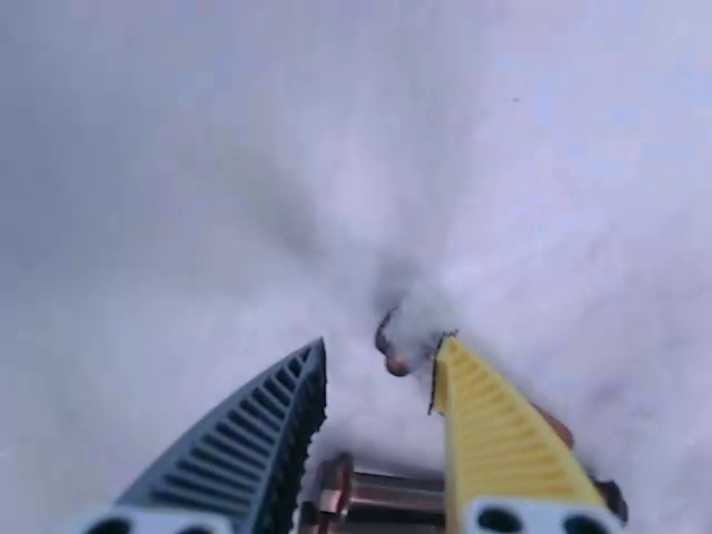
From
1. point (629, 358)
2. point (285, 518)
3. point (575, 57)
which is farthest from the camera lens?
point (629, 358)

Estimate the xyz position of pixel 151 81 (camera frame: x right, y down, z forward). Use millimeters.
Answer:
(-49, -44, 120)

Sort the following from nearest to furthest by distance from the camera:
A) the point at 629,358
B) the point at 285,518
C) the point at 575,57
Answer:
1. the point at 285,518
2. the point at 575,57
3. the point at 629,358

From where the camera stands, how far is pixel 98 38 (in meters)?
0.116

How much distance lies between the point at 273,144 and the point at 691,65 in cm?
10.1

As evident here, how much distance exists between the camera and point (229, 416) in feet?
0.325

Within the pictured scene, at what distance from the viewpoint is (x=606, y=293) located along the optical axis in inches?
5.59

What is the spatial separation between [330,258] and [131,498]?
76 mm

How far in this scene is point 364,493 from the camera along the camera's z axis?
157 millimetres

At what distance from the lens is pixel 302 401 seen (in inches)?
4.28

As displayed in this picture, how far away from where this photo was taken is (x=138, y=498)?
3.14 inches

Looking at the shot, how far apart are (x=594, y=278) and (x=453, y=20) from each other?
78 mm

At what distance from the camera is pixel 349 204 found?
132mm

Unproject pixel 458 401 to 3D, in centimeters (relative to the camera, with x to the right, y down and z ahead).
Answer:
(2.1, 2.8, 10.7)

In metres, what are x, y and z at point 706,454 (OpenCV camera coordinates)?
(0.116, 0.062, 0.166)

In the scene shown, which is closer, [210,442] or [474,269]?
[210,442]

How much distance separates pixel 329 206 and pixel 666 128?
3.37 inches

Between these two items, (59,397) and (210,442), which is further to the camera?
(59,397)

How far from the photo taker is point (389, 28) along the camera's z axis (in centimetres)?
11.5

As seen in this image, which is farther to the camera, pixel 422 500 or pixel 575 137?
pixel 422 500

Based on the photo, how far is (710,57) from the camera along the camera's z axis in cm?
11.7

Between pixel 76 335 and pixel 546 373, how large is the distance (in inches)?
5.55

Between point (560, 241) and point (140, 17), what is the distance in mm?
117
